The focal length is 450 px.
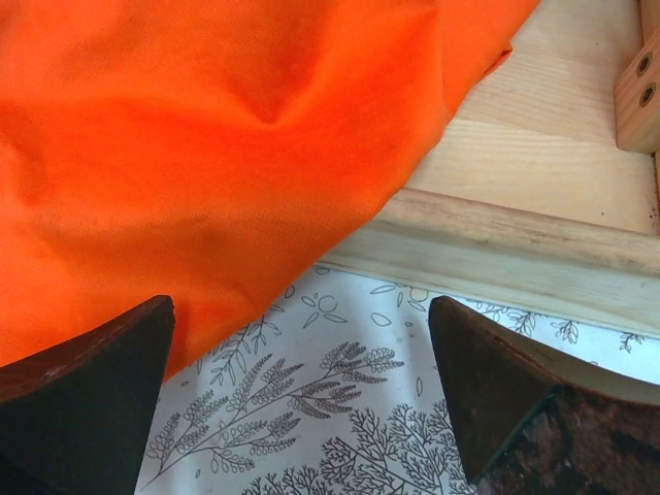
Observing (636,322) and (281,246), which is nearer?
(281,246)

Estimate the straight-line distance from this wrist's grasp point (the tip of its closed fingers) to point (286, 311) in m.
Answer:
0.049

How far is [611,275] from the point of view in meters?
0.158

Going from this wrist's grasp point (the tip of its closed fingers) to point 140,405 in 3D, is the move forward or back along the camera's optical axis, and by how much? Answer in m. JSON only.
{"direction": "back", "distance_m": 0.032}

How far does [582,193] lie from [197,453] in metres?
0.210

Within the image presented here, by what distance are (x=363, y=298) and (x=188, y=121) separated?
106 millimetres

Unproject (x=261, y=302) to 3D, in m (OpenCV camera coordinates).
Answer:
(-0.027, 0.022, 0.174)

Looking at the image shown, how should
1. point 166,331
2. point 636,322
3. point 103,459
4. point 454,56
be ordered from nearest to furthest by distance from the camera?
1. point 103,459
2. point 166,331
3. point 636,322
4. point 454,56

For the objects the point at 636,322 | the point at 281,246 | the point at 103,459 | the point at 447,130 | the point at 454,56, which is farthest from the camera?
the point at 447,130

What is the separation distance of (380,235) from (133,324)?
0.306ft

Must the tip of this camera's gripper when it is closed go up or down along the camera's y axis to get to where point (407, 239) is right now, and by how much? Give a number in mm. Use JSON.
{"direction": "up", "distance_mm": 23}

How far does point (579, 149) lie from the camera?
0.769 ft

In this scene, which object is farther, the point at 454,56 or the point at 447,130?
the point at 447,130

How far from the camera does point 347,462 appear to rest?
0.170 metres

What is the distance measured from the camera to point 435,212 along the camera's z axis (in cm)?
15.9

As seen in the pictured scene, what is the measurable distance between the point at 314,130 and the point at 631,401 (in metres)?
0.143

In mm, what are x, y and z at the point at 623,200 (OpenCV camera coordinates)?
(140, -22, 221)

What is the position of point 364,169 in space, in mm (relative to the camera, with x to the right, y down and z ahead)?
(12, -28, 163)

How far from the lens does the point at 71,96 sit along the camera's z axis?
0.171m

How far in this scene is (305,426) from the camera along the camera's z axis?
17.5 centimetres

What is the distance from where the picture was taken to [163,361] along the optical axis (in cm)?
13.6

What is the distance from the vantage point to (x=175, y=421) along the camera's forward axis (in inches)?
6.82

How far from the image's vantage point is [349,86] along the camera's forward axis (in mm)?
184

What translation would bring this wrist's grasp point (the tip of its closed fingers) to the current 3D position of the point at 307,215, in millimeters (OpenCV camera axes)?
(2, -31, 8)

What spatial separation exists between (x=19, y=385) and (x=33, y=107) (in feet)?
0.448
